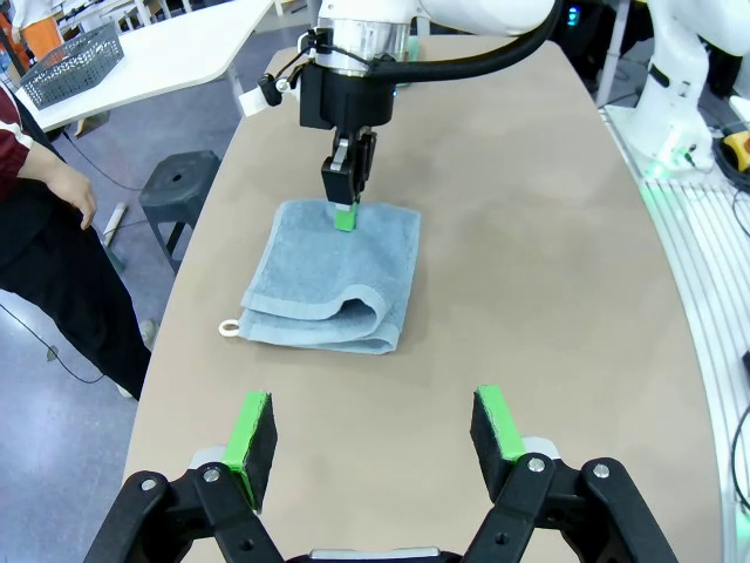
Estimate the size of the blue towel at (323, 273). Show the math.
Physical span ≈ 16.9 cm
Endpoints: (259, 267), (411, 282)
Span in pixels = √((411 - 259)² + (282 - 267)²) = 153 px
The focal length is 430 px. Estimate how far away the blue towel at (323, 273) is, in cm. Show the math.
Distance from the camera = focal length × physical span / span in pixels = 430 × 16.9 / 153 = 47.5 cm
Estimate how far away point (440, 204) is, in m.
0.504
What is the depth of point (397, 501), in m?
0.331
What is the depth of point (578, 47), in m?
1.924
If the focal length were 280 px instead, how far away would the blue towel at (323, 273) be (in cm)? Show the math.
Distance from the camera = focal length × physical span / span in pixels = 280 × 16.9 / 153 = 30.9 cm
